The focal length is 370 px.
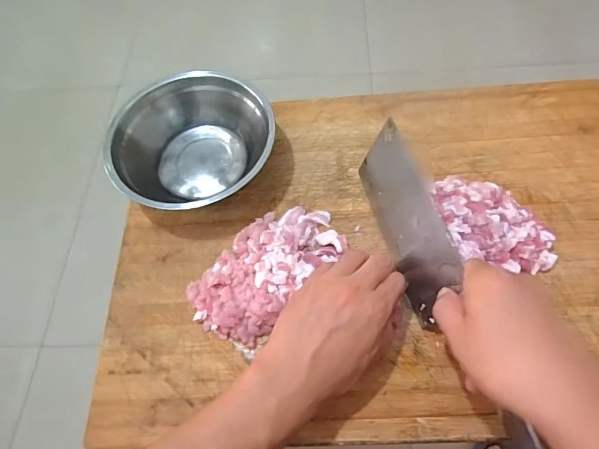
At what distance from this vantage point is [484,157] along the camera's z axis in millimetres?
431

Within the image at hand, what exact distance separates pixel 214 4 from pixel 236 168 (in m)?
1.129

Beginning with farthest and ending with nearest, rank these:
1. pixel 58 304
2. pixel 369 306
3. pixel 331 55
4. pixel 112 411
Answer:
pixel 331 55 > pixel 58 304 > pixel 112 411 > pixel 369 306

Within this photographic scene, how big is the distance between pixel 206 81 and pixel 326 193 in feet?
0.635

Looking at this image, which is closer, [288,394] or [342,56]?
[288,394]

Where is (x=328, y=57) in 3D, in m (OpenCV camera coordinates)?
(0.111, -0.647, 1.431)

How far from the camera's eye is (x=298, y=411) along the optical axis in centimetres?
26.3

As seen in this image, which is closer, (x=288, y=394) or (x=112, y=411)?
(x=288, y=394)

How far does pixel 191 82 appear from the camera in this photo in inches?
16.98

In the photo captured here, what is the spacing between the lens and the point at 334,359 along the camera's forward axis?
0.276 m

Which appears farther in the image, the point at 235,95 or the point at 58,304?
the point at 58,304

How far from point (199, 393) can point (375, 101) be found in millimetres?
396

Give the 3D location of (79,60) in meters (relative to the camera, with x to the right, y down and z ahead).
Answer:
(-0.722, -0.540, 1.215)

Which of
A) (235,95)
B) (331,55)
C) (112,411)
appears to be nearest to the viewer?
(112,411)

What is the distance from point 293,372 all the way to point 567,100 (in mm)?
466

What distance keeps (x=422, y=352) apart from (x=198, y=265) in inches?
9.46

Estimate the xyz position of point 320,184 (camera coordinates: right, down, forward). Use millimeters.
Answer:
(25, -46, 427)

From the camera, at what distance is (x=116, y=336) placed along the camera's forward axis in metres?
0.367

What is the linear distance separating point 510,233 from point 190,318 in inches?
12.84

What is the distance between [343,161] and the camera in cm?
44.7

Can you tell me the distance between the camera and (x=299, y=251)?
0.373 metres

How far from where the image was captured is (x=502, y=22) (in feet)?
3.988

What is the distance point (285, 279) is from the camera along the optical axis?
354 millimetres
